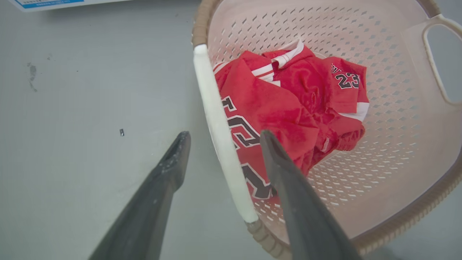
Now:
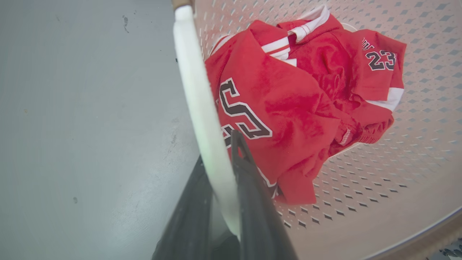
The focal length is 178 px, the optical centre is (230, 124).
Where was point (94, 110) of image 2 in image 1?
out of view
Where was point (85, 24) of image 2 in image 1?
out of view
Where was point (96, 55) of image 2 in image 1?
out of view
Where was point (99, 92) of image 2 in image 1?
out of view
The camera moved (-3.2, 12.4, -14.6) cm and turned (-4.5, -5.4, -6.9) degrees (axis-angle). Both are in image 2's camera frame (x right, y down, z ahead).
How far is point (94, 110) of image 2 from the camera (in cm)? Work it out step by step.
Match in image 1: out of view, so can't triangulate
Estimated depth ≈ 36.0 cm
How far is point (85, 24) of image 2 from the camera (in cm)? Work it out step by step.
Match in image 1: out of view, so can't triangulate
Estimated depth ≈ 37.4 cm
